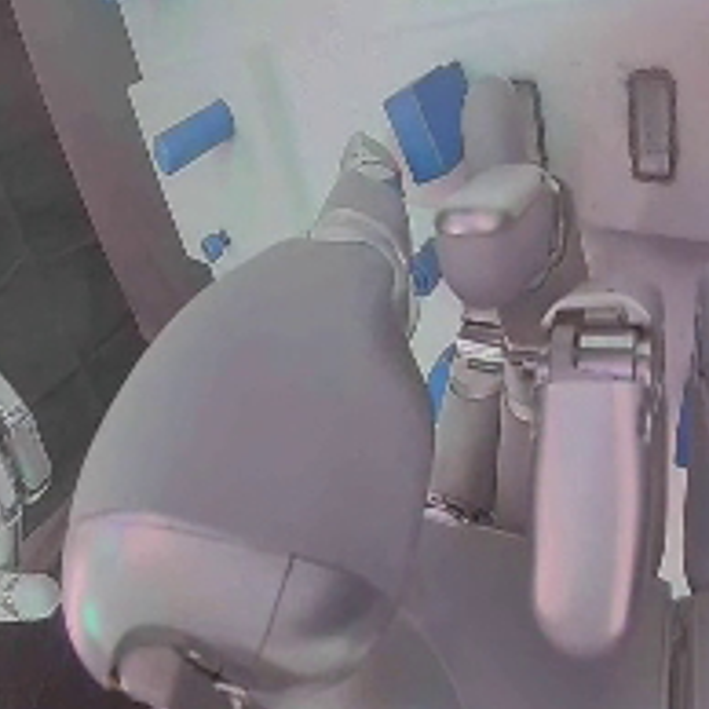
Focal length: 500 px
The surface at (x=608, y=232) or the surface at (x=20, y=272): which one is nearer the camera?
surface at (x=608, y=232)
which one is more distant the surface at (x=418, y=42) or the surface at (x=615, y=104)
surface at (x=418, y=42)
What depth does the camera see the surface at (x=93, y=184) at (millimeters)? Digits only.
524
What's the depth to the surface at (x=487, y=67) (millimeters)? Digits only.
121
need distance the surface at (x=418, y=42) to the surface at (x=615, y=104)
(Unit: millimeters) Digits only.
62
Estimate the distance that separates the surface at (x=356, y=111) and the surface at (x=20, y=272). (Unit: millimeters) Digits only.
1106
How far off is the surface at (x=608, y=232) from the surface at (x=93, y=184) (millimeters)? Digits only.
564
